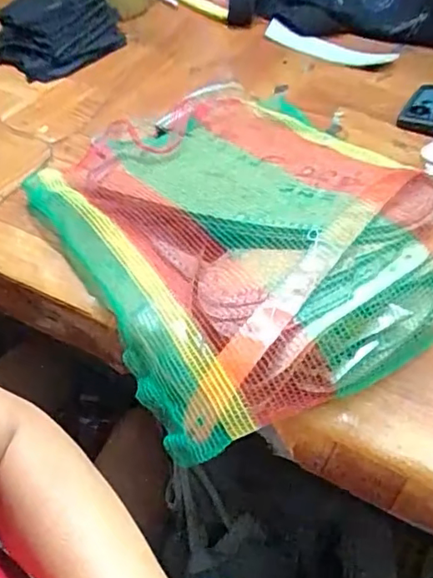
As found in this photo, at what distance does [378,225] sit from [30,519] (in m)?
0.304

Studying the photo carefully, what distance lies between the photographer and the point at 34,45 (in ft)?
2.486

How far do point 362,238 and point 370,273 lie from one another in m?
0.030

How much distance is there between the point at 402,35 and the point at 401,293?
48.0 centimetres

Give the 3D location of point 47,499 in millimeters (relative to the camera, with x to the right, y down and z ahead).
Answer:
(-92, 113, 284)

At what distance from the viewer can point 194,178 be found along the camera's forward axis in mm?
528

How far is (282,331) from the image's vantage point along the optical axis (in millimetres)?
375

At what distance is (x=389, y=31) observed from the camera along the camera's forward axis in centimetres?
76.6

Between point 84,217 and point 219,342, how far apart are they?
18.9 centimetres

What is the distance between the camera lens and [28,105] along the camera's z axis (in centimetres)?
69.9

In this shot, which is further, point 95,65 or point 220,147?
point 95,65

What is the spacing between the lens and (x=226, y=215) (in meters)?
0.463

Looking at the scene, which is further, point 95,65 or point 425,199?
point 95,65

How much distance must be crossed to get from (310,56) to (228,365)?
0.520 meters

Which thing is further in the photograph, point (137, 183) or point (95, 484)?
point (137, 183)

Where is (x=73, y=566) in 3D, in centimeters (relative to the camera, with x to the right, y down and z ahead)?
(-7.4, 14.3, 26.7)

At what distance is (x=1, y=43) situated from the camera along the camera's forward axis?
77.6cm

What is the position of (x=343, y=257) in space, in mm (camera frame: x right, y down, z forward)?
(89, -19, 404)

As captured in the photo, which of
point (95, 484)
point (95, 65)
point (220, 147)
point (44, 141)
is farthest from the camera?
point (95, 65)

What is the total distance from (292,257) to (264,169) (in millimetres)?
127

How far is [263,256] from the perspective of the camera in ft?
1.430

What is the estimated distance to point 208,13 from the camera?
83.0 cm

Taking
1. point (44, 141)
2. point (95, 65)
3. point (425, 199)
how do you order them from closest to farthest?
point (425, 199) < point (44, 141) < point (95, 65)
